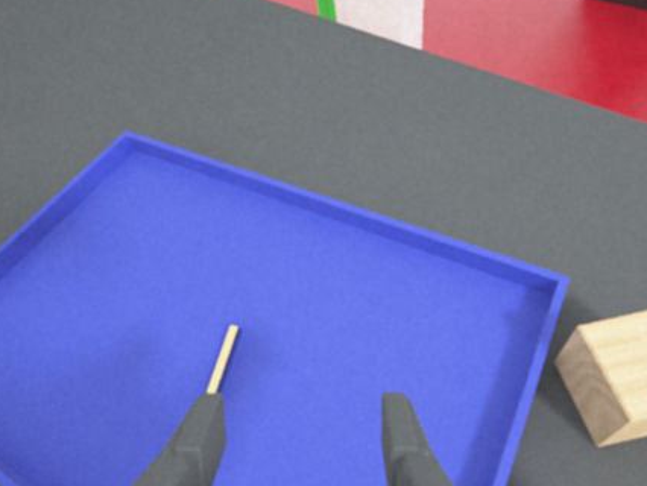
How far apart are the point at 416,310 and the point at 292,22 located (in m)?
0.301

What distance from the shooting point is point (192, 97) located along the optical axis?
0.366 m

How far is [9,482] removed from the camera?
195mm

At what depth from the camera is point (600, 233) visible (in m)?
0.245

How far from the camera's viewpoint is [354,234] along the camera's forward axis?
0.263 m

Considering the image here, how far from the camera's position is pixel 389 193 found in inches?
11.06

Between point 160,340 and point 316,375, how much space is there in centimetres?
8.3

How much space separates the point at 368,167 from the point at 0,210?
0.808 ft

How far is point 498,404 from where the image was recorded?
0.199 meters

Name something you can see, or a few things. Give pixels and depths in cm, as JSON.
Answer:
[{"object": "tray", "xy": [306, 372], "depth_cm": 21.9}, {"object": "block", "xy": [638, 375], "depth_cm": 16.6}]

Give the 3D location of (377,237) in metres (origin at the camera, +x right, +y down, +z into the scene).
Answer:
(0.030, -0.003, 0.259)

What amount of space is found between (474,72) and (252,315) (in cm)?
23.7

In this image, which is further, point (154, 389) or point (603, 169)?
point (603, 169)

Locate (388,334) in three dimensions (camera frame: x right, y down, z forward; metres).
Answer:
(0.031, 0.044, 0.224)

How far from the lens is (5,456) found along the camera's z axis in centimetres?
21.5

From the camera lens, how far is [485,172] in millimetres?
281

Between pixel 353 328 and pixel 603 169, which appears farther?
pixel 603 169

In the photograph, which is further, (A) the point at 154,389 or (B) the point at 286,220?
(B) the point at 286,220
